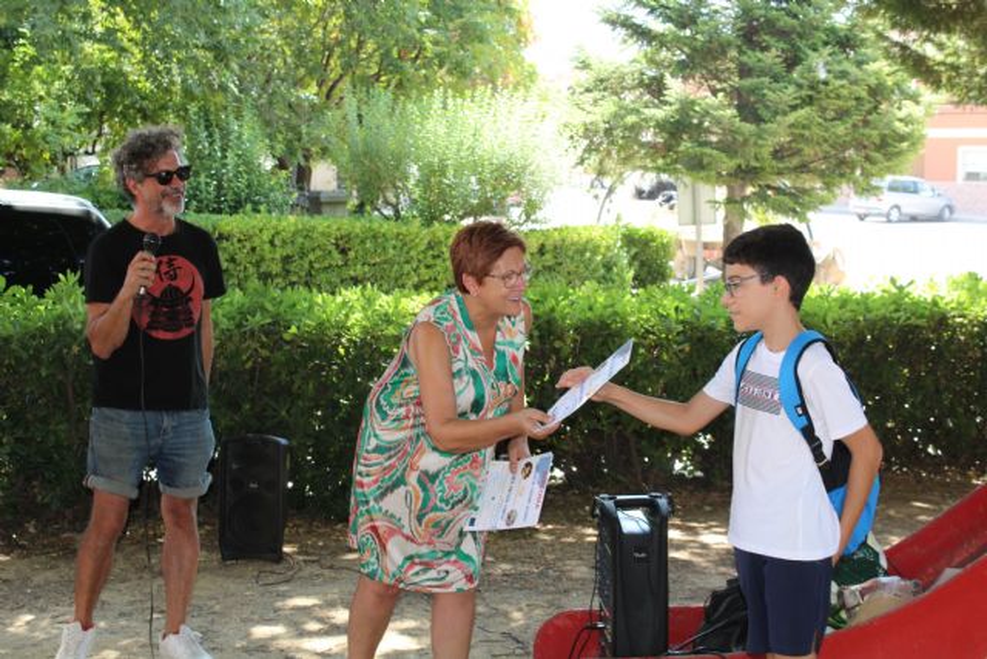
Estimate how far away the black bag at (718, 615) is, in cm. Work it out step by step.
Opposite edges: (729, 579), (729, 652)
Physical size ≈ 23.7 cm
Apparent size = 652 − 579 = 73 px
Focal length ≈ 1330 px
Depth = focal length × physical size ÷ apparent size = 1330 × 23.7 ÷ 73 = 431.8 cm
